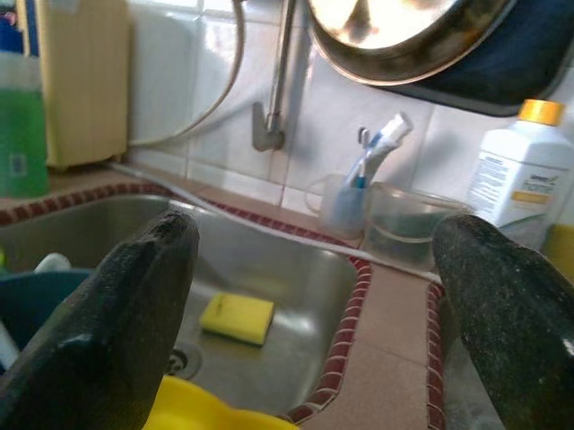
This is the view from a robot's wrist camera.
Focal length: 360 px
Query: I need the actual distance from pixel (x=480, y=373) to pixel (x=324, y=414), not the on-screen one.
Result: 19.1 cm.
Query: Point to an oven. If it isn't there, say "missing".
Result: missing
